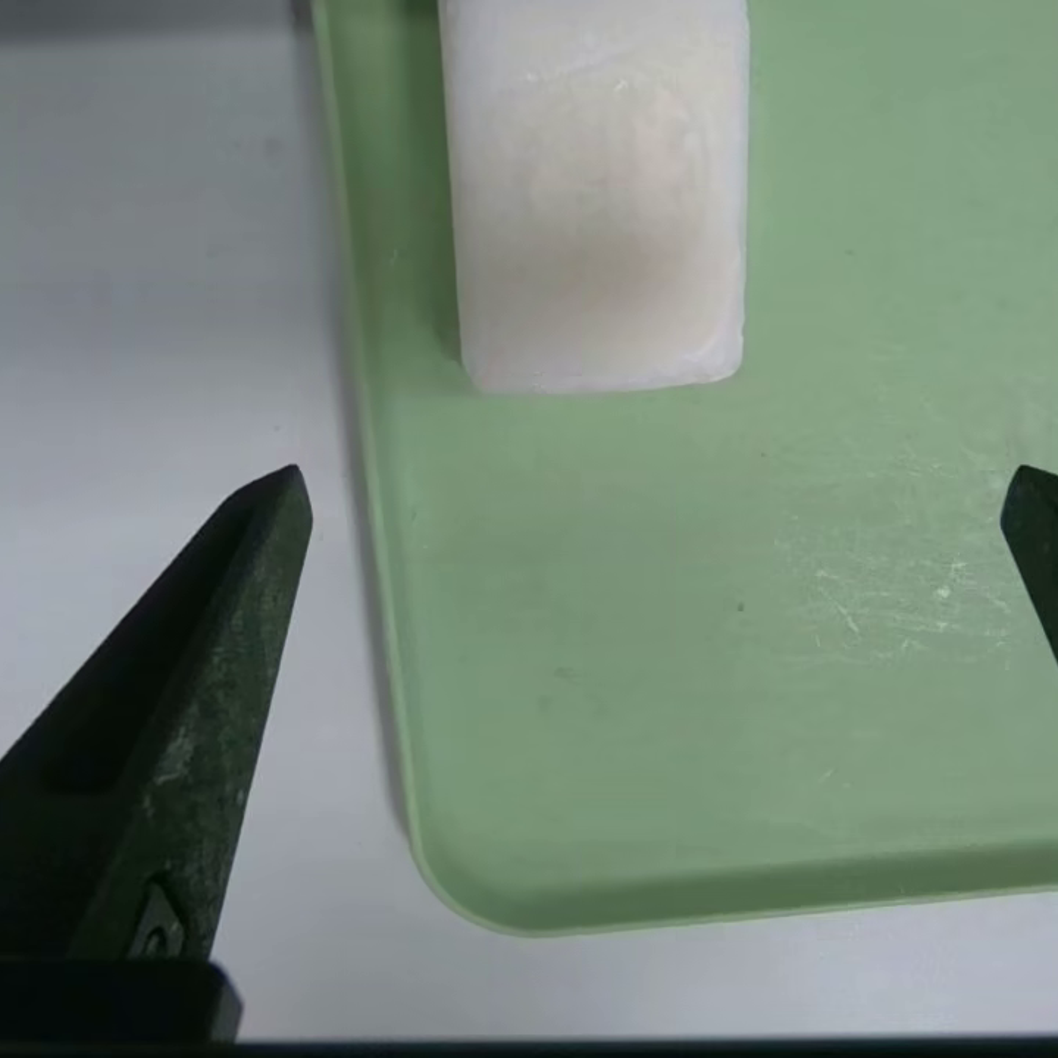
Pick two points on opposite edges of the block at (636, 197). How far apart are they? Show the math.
Actual span ≈ 5.9 cm
Edges: (451, 197), (747, 197)
Span in pixels = 747 − 451 = 296 px
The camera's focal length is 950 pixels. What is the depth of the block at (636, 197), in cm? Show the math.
Depth = focal length × actual span ÷ span in pixels = 950 × 5.9 ÷ 296 = 18.9 cm
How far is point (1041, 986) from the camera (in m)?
0.29
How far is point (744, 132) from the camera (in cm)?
18.9
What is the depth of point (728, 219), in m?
0.19
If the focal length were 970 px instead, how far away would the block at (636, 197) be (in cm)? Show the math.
Depth = focal length × actual span ÷ span in pixels = 970 × 5.9 ÷ 296 = 19.3 cm
